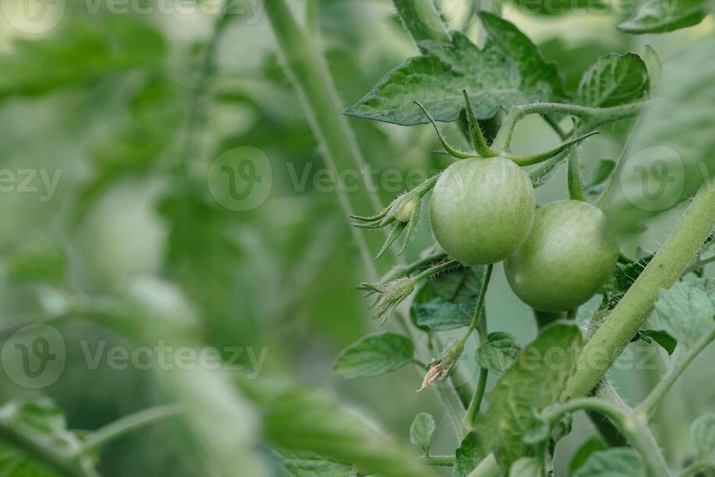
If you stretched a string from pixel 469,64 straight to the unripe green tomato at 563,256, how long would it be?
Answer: 6.4 cm
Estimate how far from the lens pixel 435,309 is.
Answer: 46.9 cm
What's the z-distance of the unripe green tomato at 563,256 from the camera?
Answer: 42.4 cm
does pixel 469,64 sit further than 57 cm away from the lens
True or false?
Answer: false
